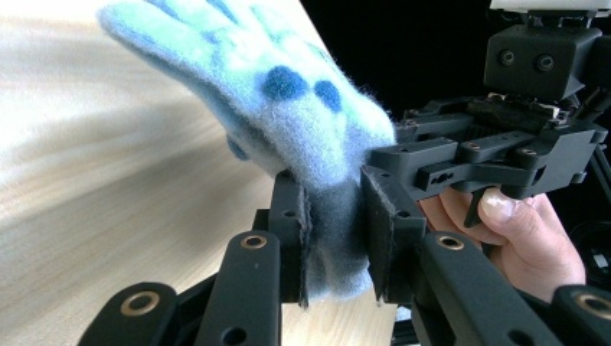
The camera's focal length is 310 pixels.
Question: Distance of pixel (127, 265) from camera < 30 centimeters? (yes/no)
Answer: Yes

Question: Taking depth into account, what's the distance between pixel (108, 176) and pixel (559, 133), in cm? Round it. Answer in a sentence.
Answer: The 3D distance between pixel (108, 176) and pixel (559, 133) comes to 20 centimeters.

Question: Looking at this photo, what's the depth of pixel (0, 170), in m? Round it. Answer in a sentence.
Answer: Measured from the camera, pixel (0, 170) is 0.11 meters away.

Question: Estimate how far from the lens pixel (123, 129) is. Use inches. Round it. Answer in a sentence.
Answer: Pixel (123, 129) lies at roughly 6 inches from the camera.

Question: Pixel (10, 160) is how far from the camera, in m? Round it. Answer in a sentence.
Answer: Pixel (10, 160) has a depth from the camera of 0.11 meters.

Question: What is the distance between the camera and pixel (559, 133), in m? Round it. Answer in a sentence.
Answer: The z-distance from the camera to pixel (559, 133) is 0.14 meters.

